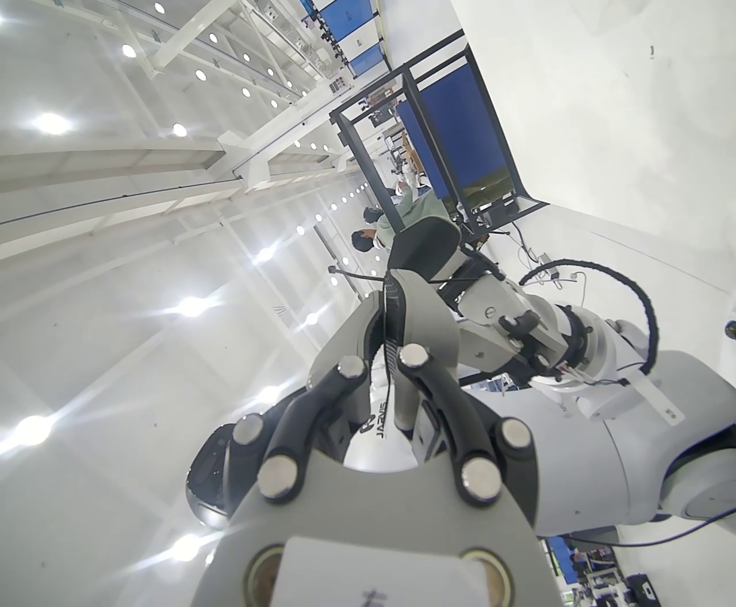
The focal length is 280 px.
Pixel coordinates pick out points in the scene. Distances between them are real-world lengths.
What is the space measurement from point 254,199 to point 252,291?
2002 millimetres

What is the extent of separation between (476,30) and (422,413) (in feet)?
2.505

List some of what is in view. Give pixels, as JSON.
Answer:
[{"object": "zip tie", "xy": [352, 277]}]

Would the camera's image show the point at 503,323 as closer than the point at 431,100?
Yes

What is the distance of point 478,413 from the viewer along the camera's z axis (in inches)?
3.14

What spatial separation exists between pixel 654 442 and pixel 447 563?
48.2cm

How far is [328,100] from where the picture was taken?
15.613 feet

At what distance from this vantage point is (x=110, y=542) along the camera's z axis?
2.665m

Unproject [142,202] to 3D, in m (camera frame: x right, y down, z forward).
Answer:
(-3.151, -1.216, 3.546)

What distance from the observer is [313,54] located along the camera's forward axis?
4895 mm

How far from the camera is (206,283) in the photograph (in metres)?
4.327

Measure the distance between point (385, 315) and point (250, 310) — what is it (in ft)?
16.279

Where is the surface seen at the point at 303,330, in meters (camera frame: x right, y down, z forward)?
(-1.346, 0.735, 5.269)

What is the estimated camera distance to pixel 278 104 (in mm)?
5688

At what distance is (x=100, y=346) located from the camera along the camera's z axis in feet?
10.379

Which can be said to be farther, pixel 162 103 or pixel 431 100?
pixel 162 103

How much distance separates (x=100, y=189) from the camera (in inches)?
130.21

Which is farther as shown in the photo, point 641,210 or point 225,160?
point 225,160
